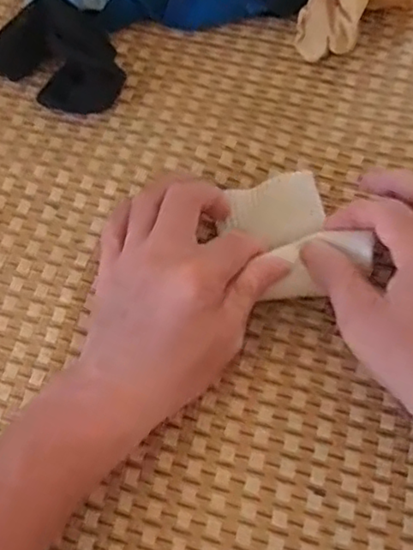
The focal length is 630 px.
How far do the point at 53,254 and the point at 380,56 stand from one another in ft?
0.97

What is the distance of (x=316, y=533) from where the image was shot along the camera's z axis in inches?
14.22

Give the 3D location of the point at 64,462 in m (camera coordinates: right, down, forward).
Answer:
(-0.075, 0.099, 0.329)

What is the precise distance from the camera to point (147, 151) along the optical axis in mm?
462

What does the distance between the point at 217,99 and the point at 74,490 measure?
305mm

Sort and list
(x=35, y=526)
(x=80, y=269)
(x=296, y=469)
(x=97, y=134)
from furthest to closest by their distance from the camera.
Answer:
(x=97, y=134), (x=80, y=269), (x=296, y=469), (x=35, y=526)

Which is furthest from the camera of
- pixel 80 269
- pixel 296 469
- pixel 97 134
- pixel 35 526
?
pixel 97 134

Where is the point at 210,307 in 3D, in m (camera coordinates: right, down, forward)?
(0.002, 0.019, 0.357)

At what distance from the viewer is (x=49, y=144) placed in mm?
470

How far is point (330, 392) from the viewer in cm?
39.9

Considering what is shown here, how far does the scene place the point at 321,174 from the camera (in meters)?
0.46

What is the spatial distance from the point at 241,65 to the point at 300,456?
302 millimetres

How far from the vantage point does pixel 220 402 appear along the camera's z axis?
398 millimetres

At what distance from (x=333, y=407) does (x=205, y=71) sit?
277 millimetres

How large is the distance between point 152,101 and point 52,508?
0.997 feet

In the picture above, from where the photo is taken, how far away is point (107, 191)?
45.0 cm

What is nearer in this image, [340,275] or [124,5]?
[340,275]

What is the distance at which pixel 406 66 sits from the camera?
1.633 feet

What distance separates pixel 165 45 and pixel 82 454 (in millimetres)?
333

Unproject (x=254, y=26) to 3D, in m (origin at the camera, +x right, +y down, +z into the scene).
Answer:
(0.039, -0.203, 0.519)

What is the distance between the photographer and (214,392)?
15.81 inches

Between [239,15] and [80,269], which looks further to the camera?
[239,15]

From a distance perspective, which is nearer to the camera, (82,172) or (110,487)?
(110,487)
